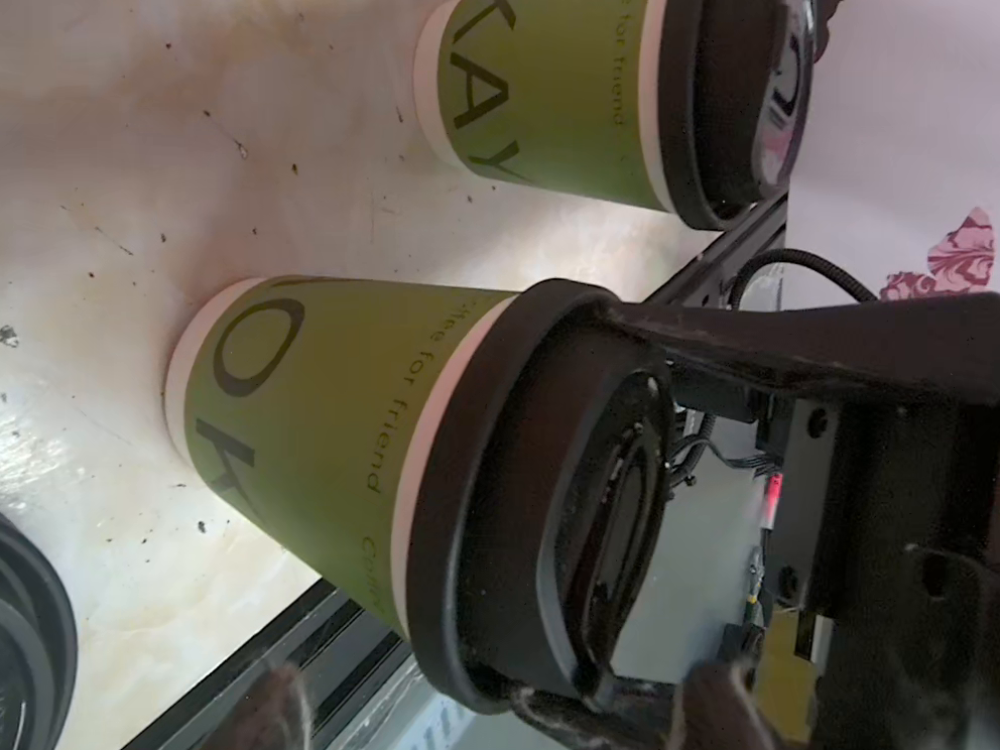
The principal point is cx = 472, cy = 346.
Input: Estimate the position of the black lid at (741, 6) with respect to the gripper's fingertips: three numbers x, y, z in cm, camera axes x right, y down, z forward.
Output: (6.6, -12.8, 8.1)
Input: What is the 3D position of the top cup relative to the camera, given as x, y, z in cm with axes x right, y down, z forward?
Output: (3.6, -6.5, 19.1)
